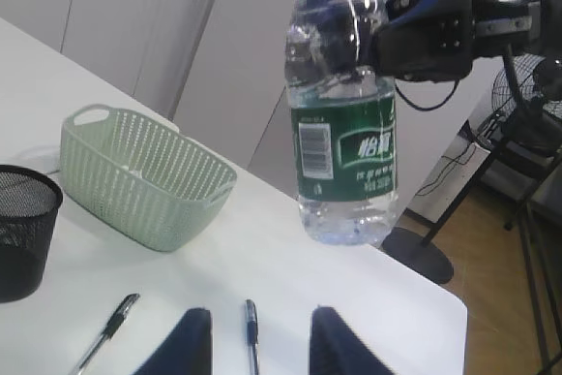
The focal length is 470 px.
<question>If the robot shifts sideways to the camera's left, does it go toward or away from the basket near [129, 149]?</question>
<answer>toward</answer>
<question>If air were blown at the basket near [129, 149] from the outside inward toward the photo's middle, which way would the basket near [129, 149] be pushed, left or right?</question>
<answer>right</answer>
